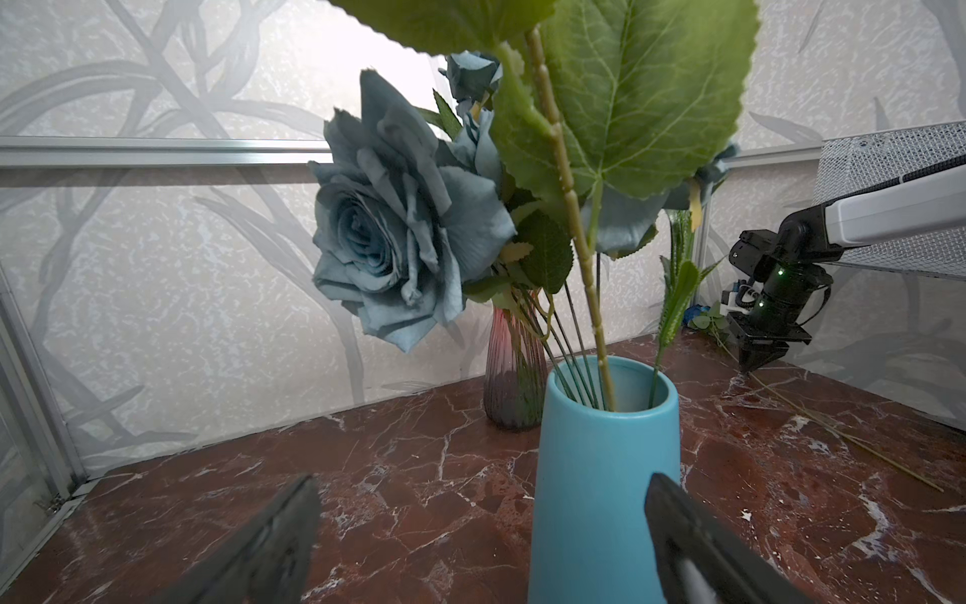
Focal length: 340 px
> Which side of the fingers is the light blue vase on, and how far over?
5.9 centimeters to the right.
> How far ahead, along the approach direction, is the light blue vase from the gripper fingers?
Approximately 5.5 centimeters.
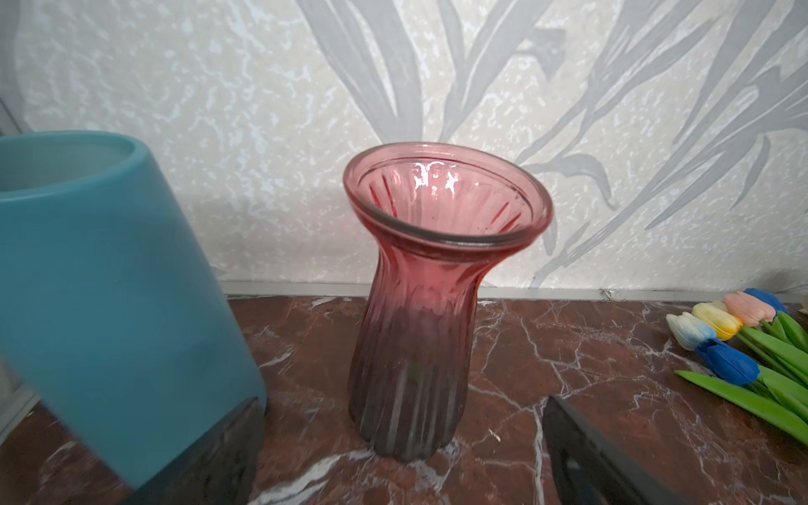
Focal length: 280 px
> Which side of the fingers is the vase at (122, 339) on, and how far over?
12.8 centimeters to the left.
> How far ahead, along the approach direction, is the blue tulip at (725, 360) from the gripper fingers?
Approximately 15.8 centimeters.
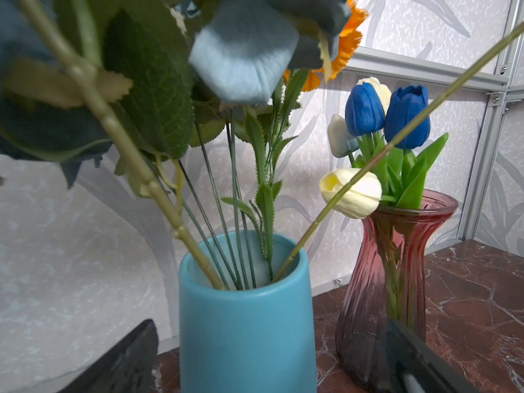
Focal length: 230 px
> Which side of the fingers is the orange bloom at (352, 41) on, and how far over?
5.6 centimeters to the right.
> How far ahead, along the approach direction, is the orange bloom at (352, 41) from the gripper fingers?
Approximately 12.0 centimeters.
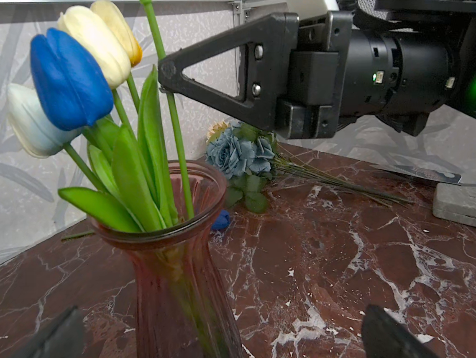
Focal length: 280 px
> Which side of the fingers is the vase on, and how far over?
2.6 centimeters to the left.
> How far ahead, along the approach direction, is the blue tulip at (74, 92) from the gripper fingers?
Approximately 6.2 centimeters.
